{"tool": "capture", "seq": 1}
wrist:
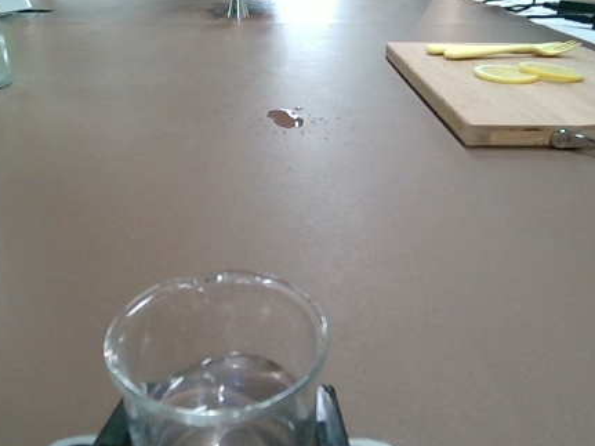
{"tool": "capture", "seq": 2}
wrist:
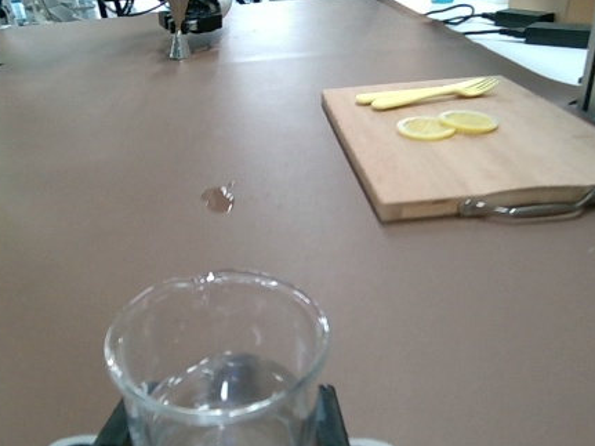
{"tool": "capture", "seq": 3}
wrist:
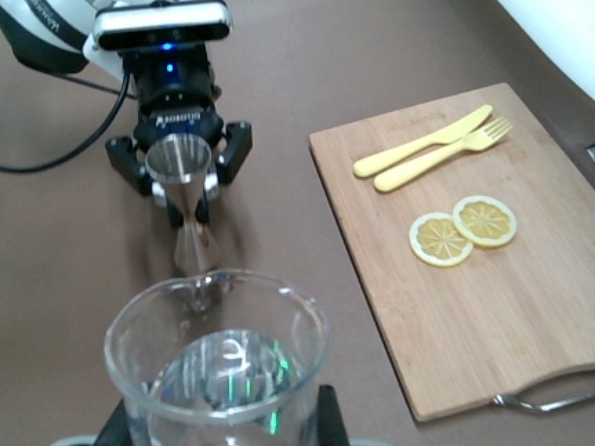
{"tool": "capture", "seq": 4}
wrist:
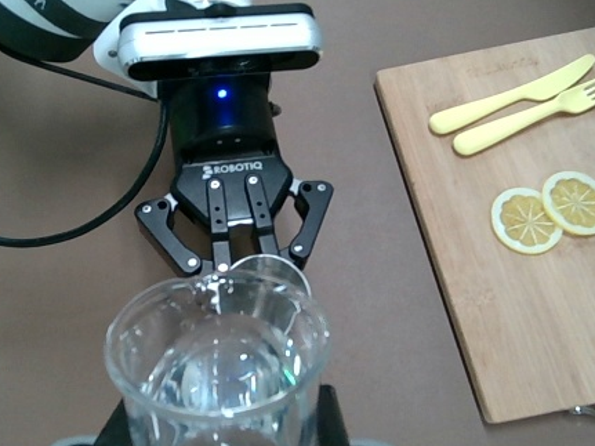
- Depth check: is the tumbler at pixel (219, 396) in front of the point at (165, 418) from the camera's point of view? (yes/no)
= No.
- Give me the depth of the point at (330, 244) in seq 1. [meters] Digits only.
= 0.266
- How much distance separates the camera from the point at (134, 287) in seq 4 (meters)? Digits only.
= 0.463
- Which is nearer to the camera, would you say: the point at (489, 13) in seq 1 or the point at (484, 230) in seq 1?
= point at (484, 230) in seq 1
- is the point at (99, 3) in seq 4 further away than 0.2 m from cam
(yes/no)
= Yes.
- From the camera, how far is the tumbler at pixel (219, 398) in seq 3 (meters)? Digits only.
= 0.142
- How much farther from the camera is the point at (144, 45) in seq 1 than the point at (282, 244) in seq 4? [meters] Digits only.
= 0.260
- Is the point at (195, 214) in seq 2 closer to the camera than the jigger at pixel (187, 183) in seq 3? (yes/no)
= No.
